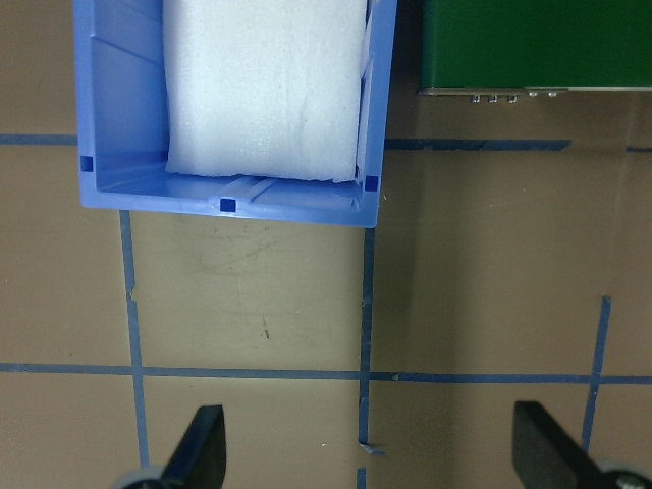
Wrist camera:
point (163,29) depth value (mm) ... 394
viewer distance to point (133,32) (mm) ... 352
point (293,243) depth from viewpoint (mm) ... 468
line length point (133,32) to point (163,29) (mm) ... 47
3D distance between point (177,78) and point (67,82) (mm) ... 120
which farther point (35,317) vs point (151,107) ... point (35,317)
